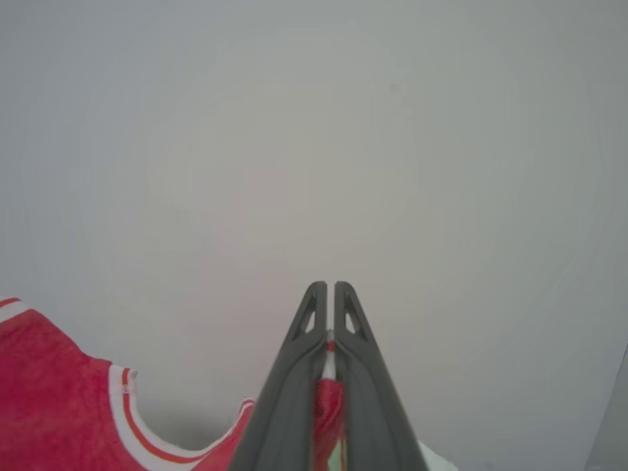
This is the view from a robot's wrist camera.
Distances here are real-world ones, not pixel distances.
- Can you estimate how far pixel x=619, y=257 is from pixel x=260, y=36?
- 337 mm
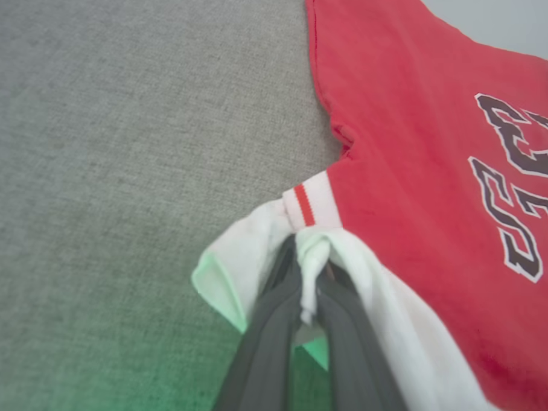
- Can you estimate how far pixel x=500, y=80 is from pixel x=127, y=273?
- 278 mm
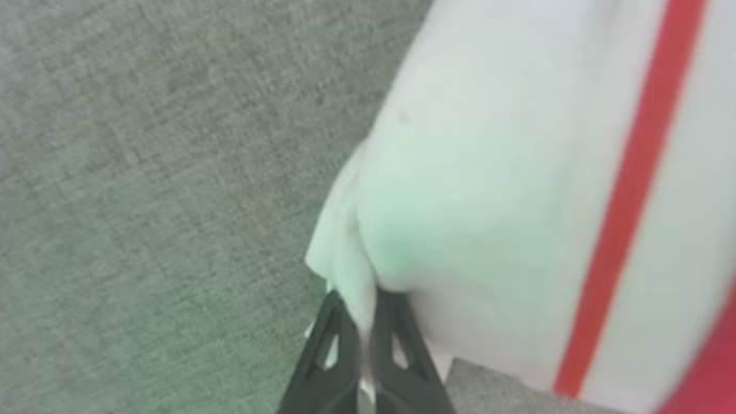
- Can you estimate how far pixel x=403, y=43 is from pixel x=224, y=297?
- 64 mm
